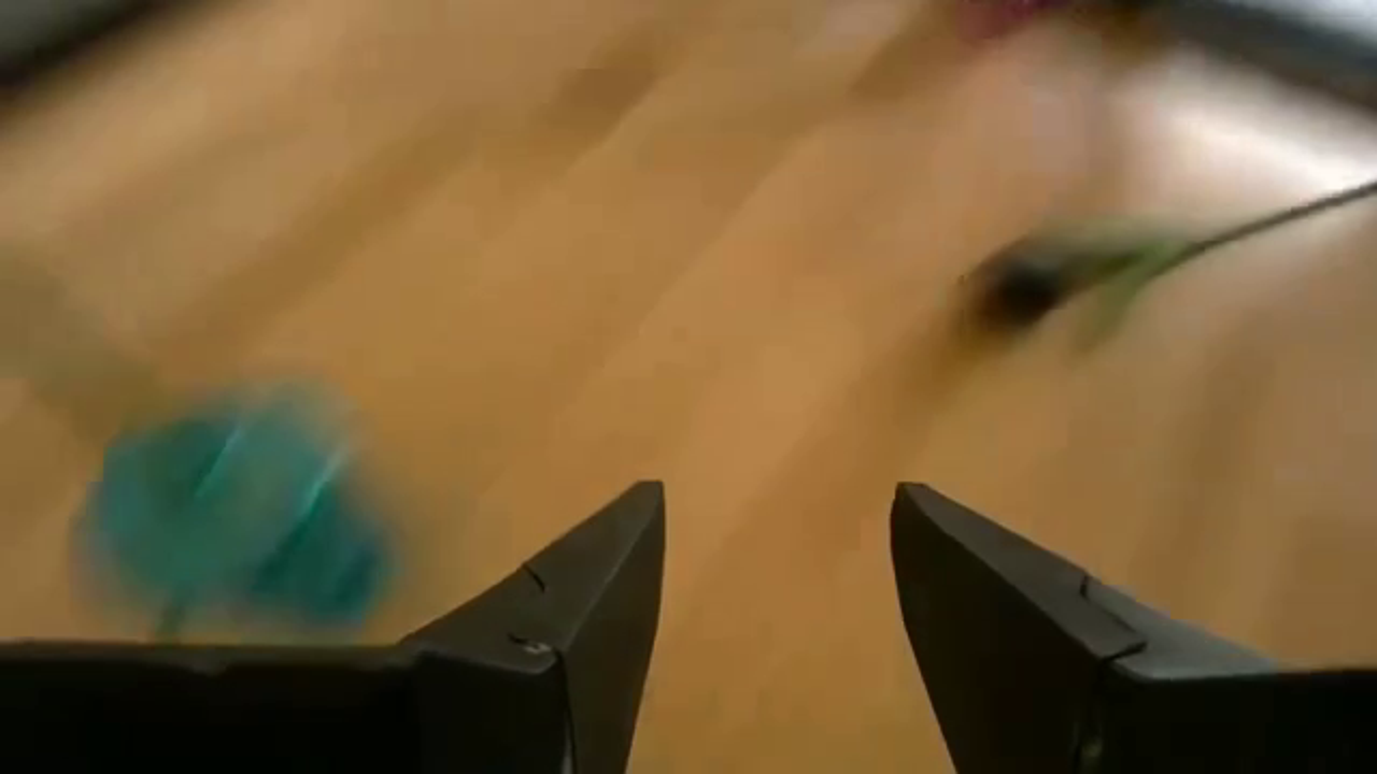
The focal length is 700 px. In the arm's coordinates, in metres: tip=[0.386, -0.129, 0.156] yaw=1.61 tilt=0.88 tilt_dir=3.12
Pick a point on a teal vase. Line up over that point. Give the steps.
Teal vase: pixel (226, 506)
Spot straight below the gripper: (690, 680)
Error right in the image ~ -0.138 m
Error up in the image ~ 0.033 m
Image right, in the arm's axes = (cos(yaw), sin(yaw)) = (cos(1.61), sin(1.61)) = (-0.039, 0.999)
Image up, in the arm's axes = (-sin(yaw), cos(yaw)) = (-0.999, -0.039)
Move = error right * image right + error up * image up = -0.138 * (-0.039, 0.999) + 0.033 * (-0.999, -0.039) = (-0.028, -0.139) m
New position = tip + move = (0.386, -0.129) + (-0.028, -0.139) = (0.358, -0.268) m
Distance to move = sqrt((-0.028)**2 + (-0.139)**2) = 0.142 m
Lined up already (within 0.02 m)? 0.142 >= 0.02, so no
